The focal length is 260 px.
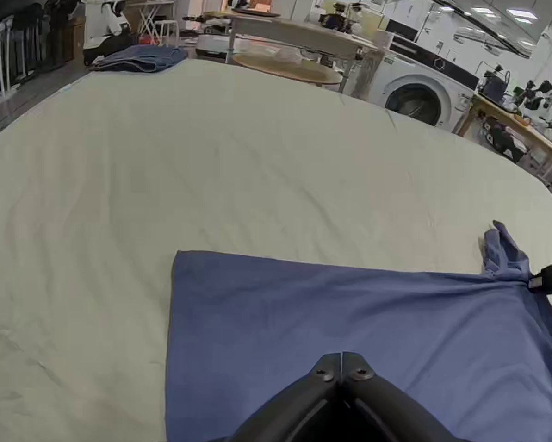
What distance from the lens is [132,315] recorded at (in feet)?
0.744

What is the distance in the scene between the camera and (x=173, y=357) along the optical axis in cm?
20.9

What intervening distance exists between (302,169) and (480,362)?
0.404m

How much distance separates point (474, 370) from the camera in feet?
0.740

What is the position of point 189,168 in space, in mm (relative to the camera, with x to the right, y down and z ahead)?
(-133, -79, 388)

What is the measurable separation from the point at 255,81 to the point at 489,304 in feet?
2.726

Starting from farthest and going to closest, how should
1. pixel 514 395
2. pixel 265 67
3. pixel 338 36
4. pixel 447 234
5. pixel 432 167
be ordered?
pixel 265 67 > pixel 338 36 > pixel 432 167 > pixel 447 234 > pixel 514 395

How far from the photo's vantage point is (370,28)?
5.698m

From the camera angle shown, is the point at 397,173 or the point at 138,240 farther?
the point at 397,173

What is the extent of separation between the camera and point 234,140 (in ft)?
1.542

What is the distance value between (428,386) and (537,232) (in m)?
0.660

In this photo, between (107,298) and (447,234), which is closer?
(107,298)

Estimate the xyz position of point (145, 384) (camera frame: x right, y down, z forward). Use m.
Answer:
(-0.123, 0.136, 0.187)

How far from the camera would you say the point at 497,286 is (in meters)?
0.324

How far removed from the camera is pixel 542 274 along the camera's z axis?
0.308 metres

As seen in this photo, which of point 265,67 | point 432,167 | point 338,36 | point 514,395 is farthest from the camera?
point 265,67

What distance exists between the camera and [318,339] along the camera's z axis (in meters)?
0.242

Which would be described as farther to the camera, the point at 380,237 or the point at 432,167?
the point at 432,167

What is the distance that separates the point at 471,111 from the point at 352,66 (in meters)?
0.811

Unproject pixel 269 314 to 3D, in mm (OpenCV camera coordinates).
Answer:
(-9, 92, 254)

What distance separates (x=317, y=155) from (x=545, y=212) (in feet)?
2.959

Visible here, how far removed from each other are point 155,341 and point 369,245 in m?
0.288

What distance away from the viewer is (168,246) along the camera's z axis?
28.8 centimetres
